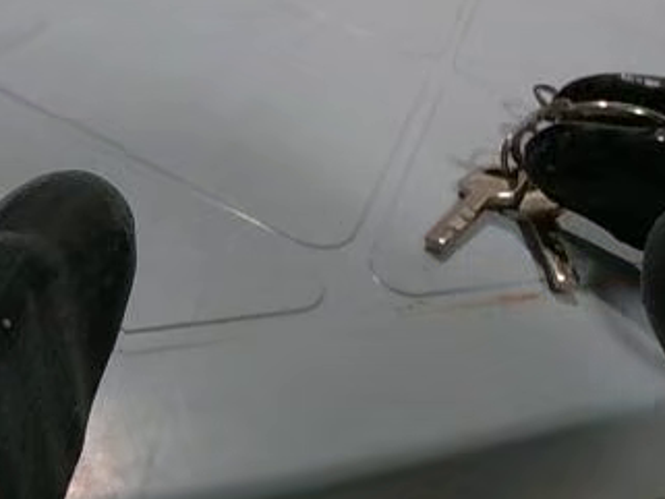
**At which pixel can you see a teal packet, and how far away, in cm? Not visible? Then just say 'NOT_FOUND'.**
NOT_FOUND

**Camera-wise, pixel (38,77) or pixel (628,431), which is closer? Answer in a sentence.**
Of pixel (38,77) and pixel (628,431), the shallower in depth is pixel (628,431).

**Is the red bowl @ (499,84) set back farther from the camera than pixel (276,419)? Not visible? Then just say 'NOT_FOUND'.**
NOT_FOUND

**Find any keys. Give the pixel, then the depth in cm. Not visible? Then just say 'NOT_FOUND'.**
(502,203), 21 cm

